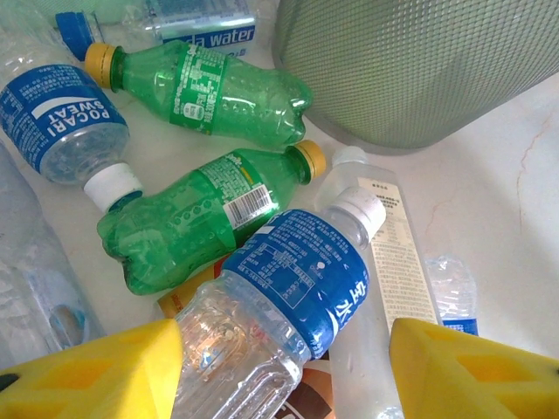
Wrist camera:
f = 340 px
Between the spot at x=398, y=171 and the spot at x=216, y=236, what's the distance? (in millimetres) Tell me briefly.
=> Somewhere around 198 mm.
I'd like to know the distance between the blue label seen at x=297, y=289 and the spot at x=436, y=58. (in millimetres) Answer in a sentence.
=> I get 163 mm.
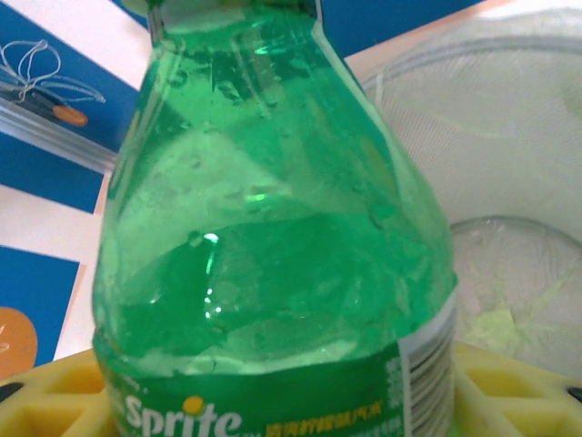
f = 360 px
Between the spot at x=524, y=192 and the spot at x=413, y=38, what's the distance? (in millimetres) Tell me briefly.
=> Somewhere around 240 mm.
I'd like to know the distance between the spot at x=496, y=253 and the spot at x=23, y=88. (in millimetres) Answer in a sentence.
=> I get 776 mm.
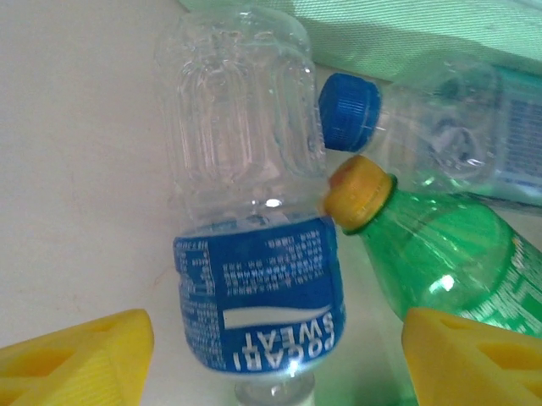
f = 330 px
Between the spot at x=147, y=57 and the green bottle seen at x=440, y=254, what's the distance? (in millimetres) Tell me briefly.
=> Somewhere around 156 mm.
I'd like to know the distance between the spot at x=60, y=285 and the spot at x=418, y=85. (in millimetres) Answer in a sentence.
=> I get 183 mm.
